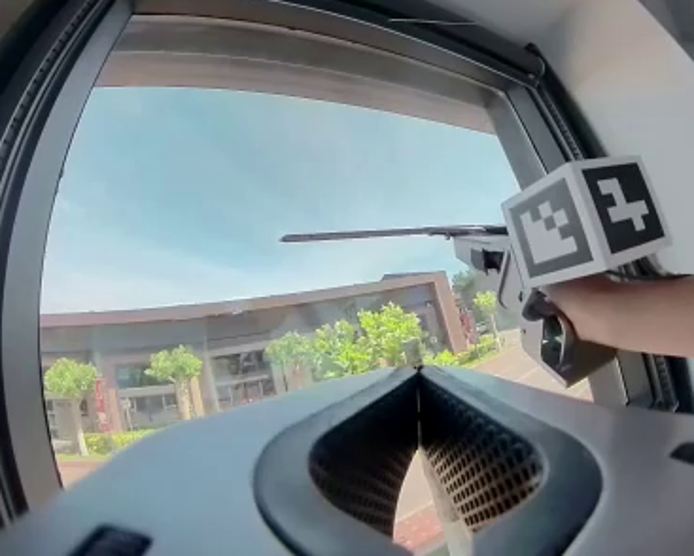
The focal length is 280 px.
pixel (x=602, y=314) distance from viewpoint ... 145 millimeters.
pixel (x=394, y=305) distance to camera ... 438 millimeters.
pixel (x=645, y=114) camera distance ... 288 millimeters.
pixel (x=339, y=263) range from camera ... 422 millimeters.
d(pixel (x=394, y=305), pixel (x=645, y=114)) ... 598 millimeters.
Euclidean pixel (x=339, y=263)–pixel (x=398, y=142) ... 250 millimeters.
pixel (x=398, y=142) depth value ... 473 millimeters.
